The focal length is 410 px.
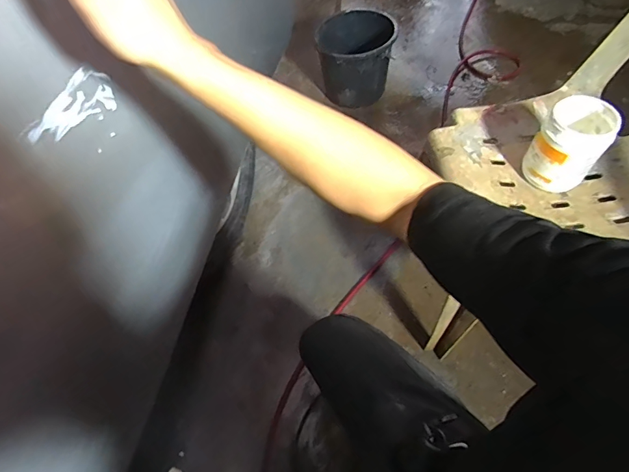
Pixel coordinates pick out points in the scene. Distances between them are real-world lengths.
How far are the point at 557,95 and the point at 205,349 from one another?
0.935 meters

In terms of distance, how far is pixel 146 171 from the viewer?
19.61 inches

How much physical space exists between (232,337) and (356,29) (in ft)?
3.562

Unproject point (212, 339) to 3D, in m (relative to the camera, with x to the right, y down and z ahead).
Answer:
(-0.256, 0.256, 0.998)

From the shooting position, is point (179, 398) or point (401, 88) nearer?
point (179, 398)

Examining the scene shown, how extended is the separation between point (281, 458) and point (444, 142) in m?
0.750

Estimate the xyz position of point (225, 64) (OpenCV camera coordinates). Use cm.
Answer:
(-7.2, -13.8, 32.4)

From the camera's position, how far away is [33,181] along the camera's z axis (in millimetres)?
354

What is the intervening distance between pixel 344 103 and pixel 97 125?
113.8cm

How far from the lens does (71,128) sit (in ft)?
1.266

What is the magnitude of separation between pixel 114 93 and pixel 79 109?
5.6cm

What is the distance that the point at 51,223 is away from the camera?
14.91 inches

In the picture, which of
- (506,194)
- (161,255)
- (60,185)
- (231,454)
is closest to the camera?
(60,185)

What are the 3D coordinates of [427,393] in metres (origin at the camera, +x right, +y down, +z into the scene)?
(0.170, 0.237, 0.622)

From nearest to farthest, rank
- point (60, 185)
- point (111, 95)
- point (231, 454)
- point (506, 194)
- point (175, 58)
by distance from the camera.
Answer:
point (175, 58) → point (60, 185) → point (111, 95) → point (506, 194) → point (231, 454)

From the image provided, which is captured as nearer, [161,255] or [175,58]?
[175,58]

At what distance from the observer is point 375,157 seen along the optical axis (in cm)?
36.4

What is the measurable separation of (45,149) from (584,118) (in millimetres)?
763

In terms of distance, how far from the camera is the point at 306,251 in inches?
42.36

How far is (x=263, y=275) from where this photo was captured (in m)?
1.115

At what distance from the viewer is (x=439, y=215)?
0.327 metres

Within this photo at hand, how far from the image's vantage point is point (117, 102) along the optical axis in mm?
440

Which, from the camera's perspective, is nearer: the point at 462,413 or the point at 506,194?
the point at 462,413
